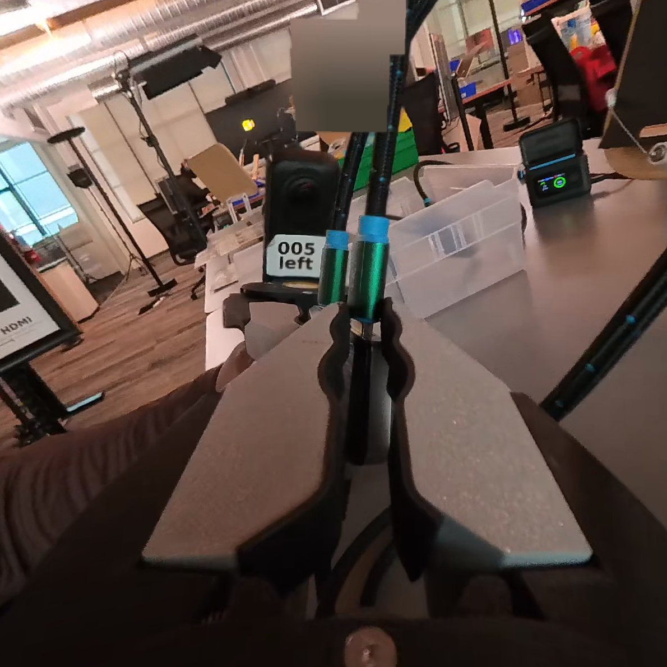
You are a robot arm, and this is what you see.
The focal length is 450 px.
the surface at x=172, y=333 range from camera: 3838 millimeters
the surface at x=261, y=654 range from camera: 49 millimeters
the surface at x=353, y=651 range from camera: 50 millimeters
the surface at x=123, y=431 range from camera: 362 millimeters
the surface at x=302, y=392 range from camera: 95 millimeters
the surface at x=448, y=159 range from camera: 1239 millimeters
